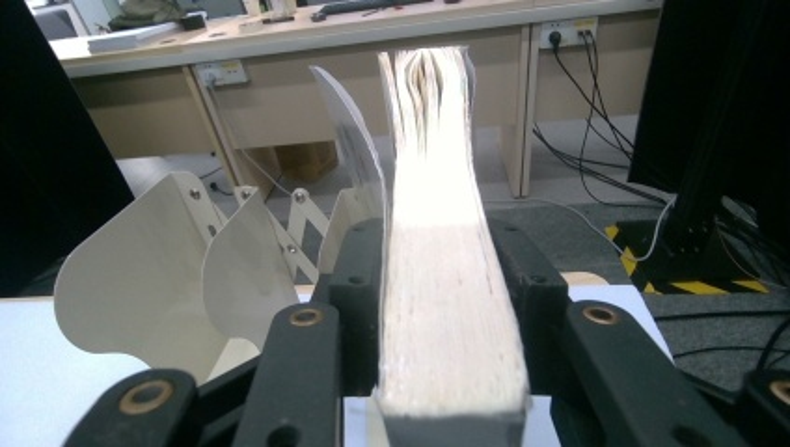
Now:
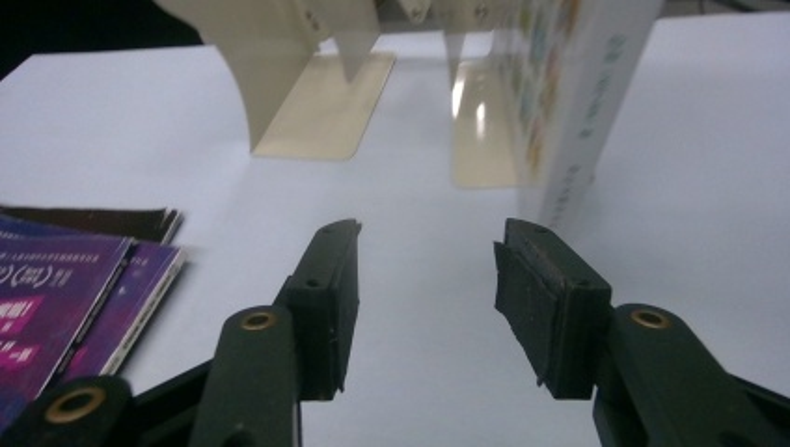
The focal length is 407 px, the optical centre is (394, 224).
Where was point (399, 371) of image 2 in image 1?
out of view
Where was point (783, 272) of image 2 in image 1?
out of view
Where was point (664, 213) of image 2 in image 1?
out of view
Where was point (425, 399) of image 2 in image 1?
out of view
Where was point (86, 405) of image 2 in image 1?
on the gripper
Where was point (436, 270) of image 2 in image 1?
out of view
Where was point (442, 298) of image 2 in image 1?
out of view
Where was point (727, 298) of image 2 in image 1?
out of view
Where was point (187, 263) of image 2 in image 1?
out of view
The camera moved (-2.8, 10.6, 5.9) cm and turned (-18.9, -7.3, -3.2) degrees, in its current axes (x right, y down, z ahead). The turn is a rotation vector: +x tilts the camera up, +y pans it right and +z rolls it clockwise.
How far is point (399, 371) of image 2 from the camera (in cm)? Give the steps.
Match in image 1: out of view, so can't triangulate
Estimated depth ≈ 19.9 cm
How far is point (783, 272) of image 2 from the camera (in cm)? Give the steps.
Match in image 1: out of view, so can't triangulate
Estimated depth ≈ 19.7 cm
